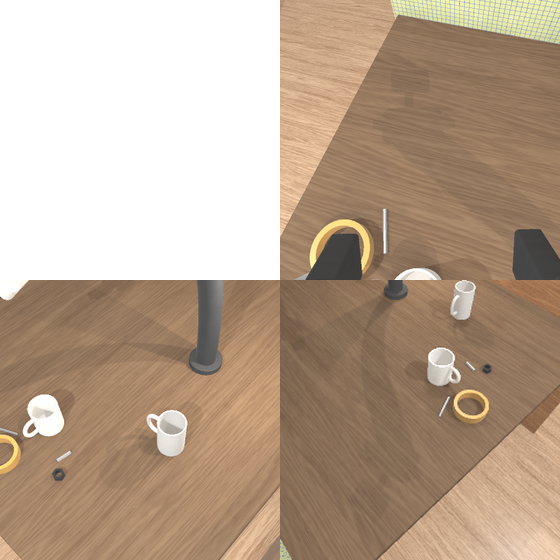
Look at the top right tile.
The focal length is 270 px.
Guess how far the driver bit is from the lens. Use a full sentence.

The driver bit lies at roughly 0.451 meters from the camera.

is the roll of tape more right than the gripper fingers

No.

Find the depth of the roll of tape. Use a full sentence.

The z-distance from the camera to the roll of tape is 0.443 meters.

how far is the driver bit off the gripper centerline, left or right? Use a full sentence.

With respect to the gripper tips, the lateral displacement of the driver bit is 0.084 meters to the left.

